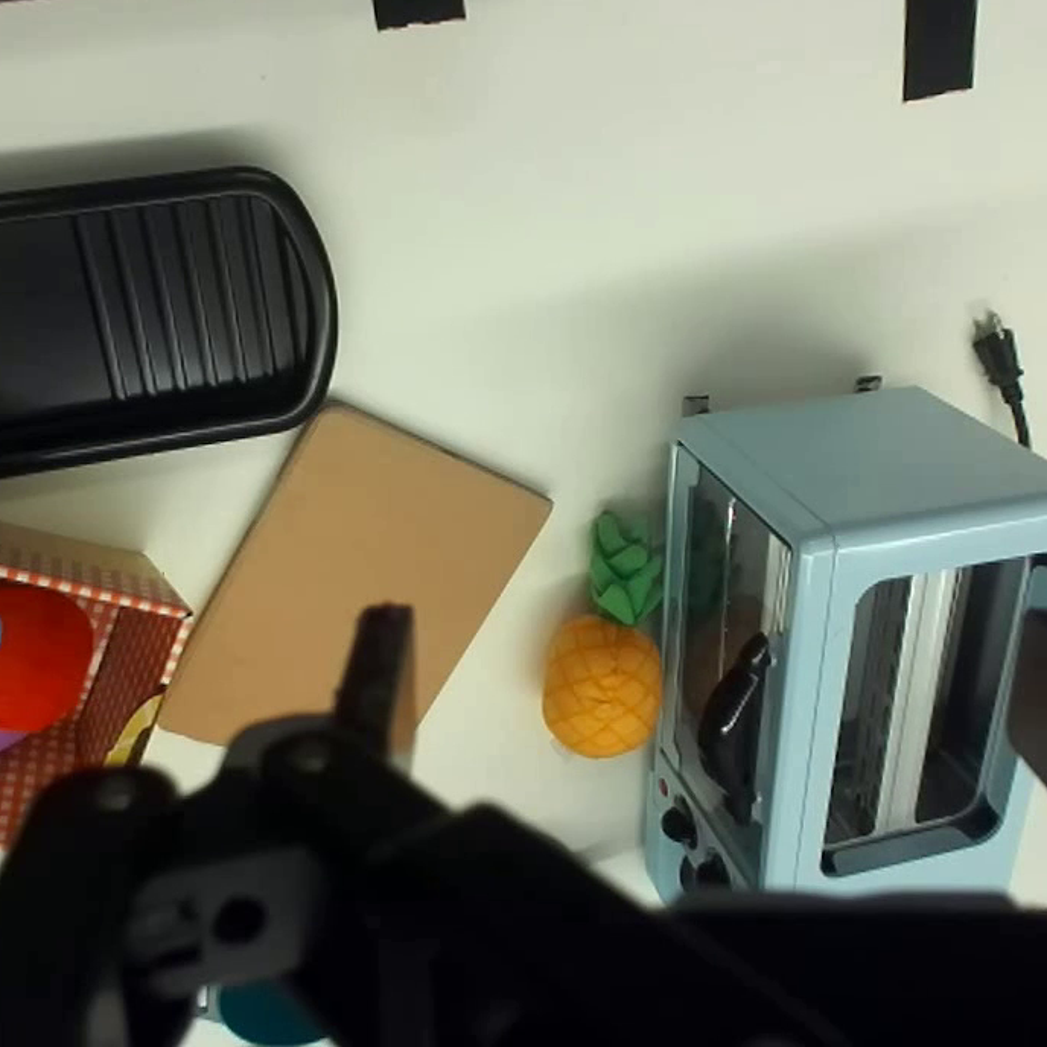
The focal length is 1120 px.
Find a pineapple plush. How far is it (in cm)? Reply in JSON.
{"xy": [600, 676], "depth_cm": 74.3}
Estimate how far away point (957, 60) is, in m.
0.71
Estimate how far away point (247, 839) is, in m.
0.11
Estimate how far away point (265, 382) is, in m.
0.66
